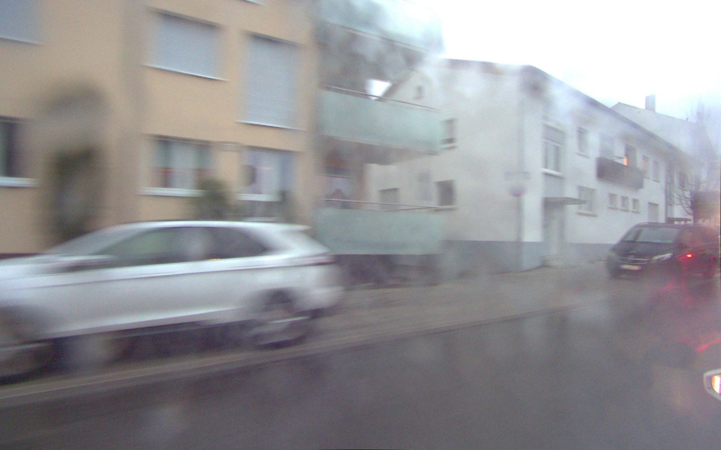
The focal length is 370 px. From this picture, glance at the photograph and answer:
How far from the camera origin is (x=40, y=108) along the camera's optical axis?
7.34 meters

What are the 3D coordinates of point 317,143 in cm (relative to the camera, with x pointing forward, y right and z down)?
(987, -123, -216)

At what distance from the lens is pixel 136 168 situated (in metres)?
8.12

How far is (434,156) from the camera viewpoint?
700 inches

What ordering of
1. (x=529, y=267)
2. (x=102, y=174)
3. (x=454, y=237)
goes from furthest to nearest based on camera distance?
1. (x=454, y=237)
2. (x=529, y=267)
3. (x=102, y=174)

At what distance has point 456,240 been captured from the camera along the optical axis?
54.5 feet

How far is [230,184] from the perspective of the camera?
352 inches

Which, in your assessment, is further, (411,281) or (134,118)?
(411,281)

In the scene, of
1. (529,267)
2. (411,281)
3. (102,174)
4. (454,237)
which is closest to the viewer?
(102,174)

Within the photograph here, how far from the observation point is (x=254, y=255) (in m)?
4.86

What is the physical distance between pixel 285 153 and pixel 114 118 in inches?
148

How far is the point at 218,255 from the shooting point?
4720 mm

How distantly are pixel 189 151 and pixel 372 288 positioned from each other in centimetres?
546

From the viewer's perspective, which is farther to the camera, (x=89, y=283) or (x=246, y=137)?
(x=246, y=137)

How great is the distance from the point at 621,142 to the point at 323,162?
20161 millimetres

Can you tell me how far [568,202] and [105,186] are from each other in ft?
58.5

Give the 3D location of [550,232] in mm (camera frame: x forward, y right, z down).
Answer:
(16751, 8484, 212)

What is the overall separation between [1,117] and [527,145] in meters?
16.0

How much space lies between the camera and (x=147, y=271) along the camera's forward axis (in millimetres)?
4257

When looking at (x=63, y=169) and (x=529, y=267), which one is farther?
(x=529, y=267)

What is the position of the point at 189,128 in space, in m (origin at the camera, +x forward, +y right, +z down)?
(8.58, -4.03, -2.21)

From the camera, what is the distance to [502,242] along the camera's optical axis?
48.3 ft

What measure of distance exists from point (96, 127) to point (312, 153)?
469cm
